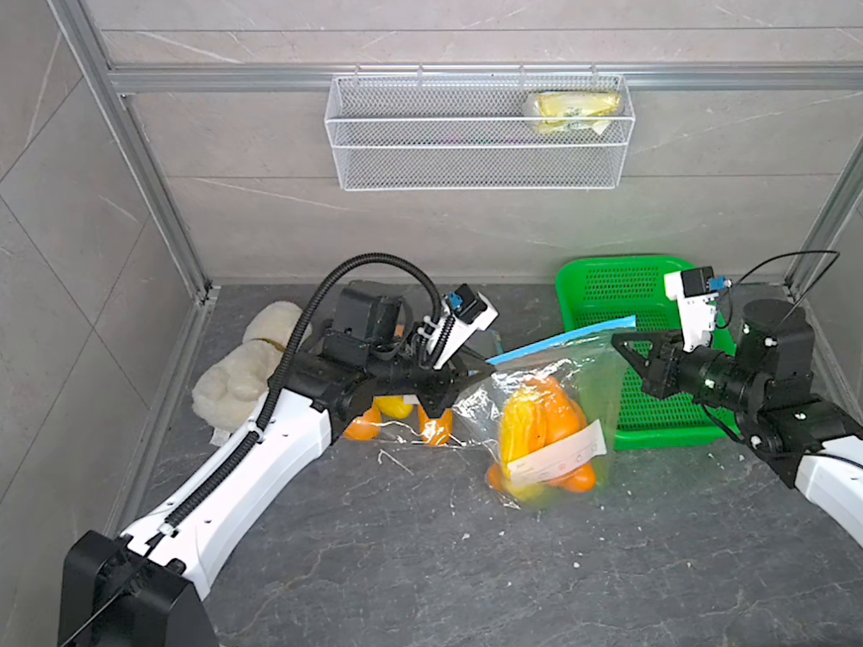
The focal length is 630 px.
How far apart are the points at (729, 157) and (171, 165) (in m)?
0.95
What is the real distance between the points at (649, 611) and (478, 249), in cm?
67.2
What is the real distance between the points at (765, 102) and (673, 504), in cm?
64.0
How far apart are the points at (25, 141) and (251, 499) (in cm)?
62.1
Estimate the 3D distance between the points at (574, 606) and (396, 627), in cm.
24.0
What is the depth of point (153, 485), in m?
0.97
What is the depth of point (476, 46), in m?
0.92
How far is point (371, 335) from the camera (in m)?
0.63
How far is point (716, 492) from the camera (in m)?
0.96
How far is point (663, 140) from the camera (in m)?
1.04
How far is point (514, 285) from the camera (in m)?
1.23
